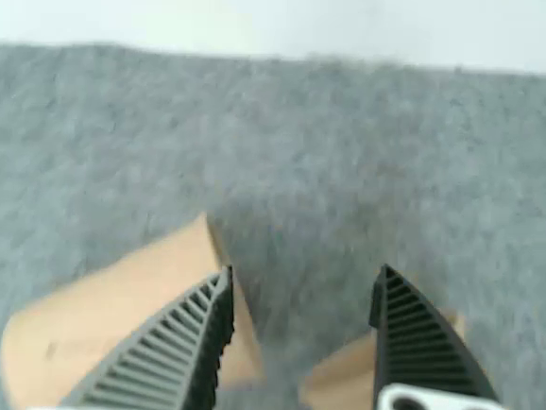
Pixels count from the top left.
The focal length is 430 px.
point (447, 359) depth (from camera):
8.8cm
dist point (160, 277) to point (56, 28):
19.1cm
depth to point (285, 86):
25.2cm
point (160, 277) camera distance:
15.3cm
